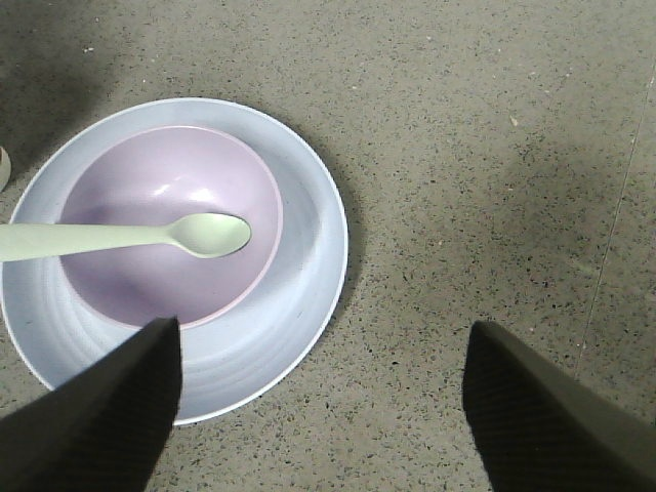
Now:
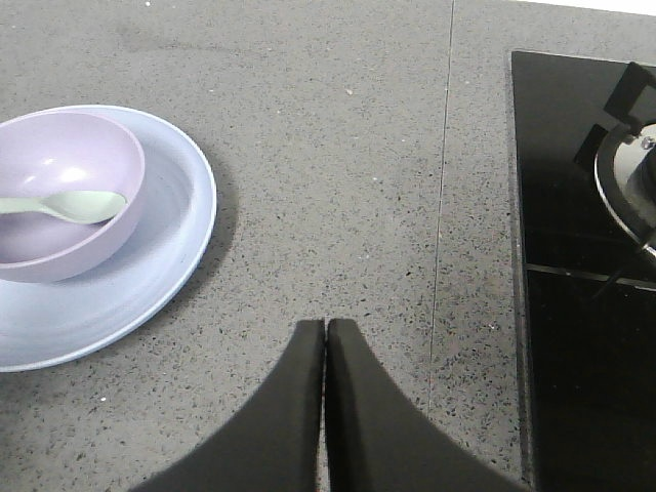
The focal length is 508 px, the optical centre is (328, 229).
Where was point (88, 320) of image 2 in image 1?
[202, 369]
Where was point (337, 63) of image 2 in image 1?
[506, 75]
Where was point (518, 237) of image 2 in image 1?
out of view
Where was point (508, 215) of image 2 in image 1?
out of view
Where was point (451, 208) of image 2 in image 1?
[605, 315]
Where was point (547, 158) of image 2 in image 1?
out of view
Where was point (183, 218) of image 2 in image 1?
[307, 268]
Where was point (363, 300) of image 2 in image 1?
hidden
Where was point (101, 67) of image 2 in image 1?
[236, 29]
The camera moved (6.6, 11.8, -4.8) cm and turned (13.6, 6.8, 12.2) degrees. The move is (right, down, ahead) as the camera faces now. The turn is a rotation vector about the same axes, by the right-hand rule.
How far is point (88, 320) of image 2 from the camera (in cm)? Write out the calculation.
Same point in image 1: (202, 369)
Lens distortion: small
Without the rotation = (202, 369) rotated by (-13.6, -6.8, -12.2) degrees = (170, 554)
Disparity in y = 554 − 320 = 234 px
Pixels from centre = 554 − 229 = 325 px
Depth = (focal length × move down − pixels from centre × move ahead) / disparity = (508 × 11.8 − 325 × (-4.8)) / 234 = (5994.4 − (-1560)) / 234 = 7554.4 / 234 = 32.3 cm
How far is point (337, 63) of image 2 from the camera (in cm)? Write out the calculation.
Same point in image 1: (506, 75)
Lens distortion: small
Without the rotation = (506, 75) rotated by (-13.6, -6.8, -12.2) degrees = (413, 177)
Disparity in y = 177 − 63 = 114 px
Pixels from centre = 177 − 229 = -52 px
Depth = (focal length × move down − pixels from centre × move ahead) / disparity = (508 × 11.8 − (-52) × (-4.8)) / 114 = (5994.4 − 249.6) / 114 = 5744.8 / 114 = 50.4 cm
